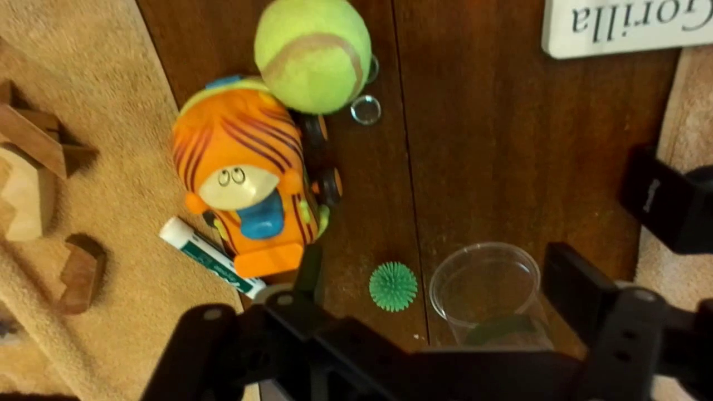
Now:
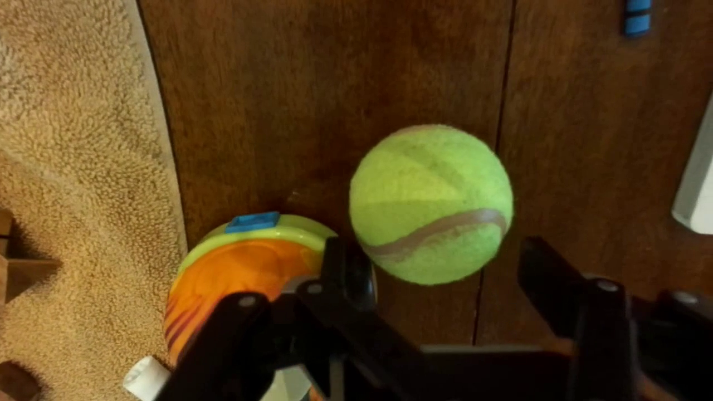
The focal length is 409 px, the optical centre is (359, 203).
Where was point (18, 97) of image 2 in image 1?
[41, 21]
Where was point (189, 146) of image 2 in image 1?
[167, 45]
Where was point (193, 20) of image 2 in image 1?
out of view
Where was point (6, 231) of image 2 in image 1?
[55, 127]
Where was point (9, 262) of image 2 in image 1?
[62, 146]
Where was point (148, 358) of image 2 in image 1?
[173, 218]
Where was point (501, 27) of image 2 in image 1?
out of view
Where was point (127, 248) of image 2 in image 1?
[140, 129]
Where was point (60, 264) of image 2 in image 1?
[97, 151]
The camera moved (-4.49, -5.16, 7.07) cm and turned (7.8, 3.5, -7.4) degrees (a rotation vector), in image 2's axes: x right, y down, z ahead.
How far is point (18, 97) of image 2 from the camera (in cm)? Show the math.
In image 1: (41, 21)
Lens distortion: small
Without the rotation = (41, 21) rotated by (-7.8, -3.5, 7.4) degrees = (42, 38)
Disparity in y = 38 - 97 = -59 px
Pixels from centre = 38 - 203 = -165 px
Depth = (focal length × move down - pixels from centre × move ahead) / disparity = (409 × (-5.16) - (-165) × 7.07) / (-59) = (-2110.44 - (-1166.55)) / (-59) = -943.89 / (-59) = 16.0 cm
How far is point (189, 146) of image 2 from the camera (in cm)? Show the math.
In image 1: (167, 45)
Lens distortion: small
Without the rotation = (167, 45) rotated by (-7.8, -3.5, 7.4) degrees = (164, 78)
Disparity in y = 78 - 146 = -68 px
Pixels from centre = 78 - 203 = -125 px
Depth = (focal length × move down - pixels from centre × move ahead) / disparity = (409 × (-5.16) - (-125) × 7.07) / (-68) = (-2110.44 - (-883.75)) / (-68) = -1226.69 / (-68) = 18.0 cm
